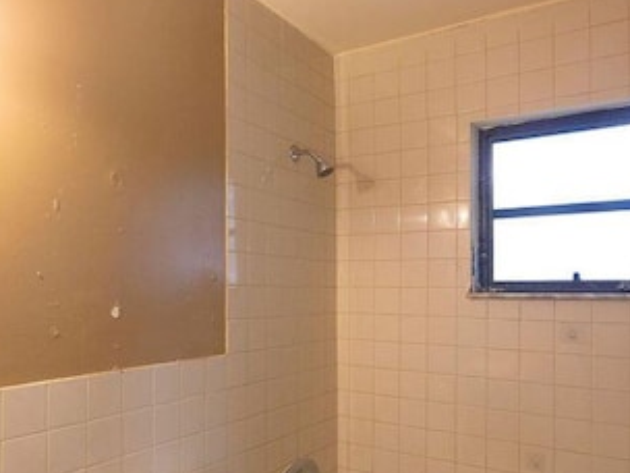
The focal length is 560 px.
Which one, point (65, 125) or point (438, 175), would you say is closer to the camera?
point (65, 125)

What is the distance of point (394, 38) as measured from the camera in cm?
244

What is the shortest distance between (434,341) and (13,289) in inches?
63.4

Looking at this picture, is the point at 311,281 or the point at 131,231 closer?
the point at 131,231

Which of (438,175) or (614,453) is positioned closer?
(614,453)

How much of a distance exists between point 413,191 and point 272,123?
651 mm

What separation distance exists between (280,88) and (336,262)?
76 cm

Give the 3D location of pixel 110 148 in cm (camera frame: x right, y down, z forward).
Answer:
(-53, -22, 142)

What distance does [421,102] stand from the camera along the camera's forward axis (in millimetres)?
2383

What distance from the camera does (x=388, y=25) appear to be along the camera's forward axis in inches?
91.7

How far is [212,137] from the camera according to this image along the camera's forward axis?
1788mm

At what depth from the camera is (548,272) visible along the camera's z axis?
2.20 metres

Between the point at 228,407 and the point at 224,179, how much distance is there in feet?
2.42

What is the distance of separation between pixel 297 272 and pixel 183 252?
643mm

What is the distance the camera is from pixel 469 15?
90.2 inches

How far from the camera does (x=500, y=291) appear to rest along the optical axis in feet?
7.26

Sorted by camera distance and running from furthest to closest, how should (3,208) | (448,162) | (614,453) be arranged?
(448,162) → (614,453) → (3,208)

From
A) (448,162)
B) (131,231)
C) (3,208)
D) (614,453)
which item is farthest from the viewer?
(448,162)

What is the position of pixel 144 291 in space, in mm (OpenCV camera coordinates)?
(-472, 153, 1465)

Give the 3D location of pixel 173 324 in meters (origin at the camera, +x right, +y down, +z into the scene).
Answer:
(-0.42, 0.26, 1.55)

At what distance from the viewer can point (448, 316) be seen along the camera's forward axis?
2239 mm

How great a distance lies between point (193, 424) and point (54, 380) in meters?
0.51

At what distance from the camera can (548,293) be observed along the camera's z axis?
2.12 metres
